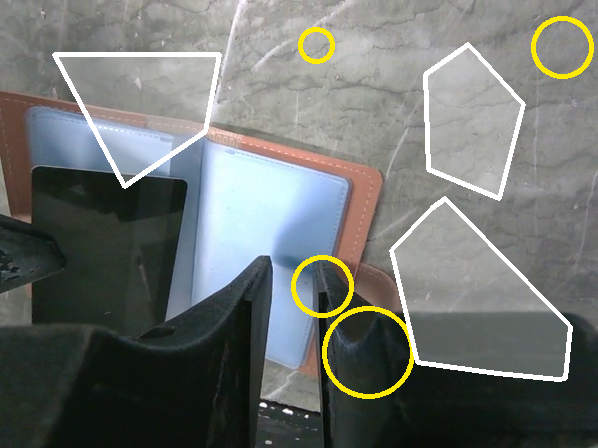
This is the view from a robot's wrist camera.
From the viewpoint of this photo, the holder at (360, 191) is 144 millimeters away.
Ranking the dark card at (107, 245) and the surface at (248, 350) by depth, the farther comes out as the dark card at (107, 245).
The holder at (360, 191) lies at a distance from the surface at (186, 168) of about 72 millimeters.
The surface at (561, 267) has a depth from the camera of 136 millimeters.
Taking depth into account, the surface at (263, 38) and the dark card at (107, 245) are 103 millimeters apart.
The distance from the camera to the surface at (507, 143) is 127 millimeters.
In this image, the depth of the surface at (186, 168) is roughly 153 millimeters.
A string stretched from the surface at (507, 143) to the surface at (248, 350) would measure 110 millimeters.
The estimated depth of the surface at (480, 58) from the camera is 121 millimeters.
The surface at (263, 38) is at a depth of 137 millimeters.
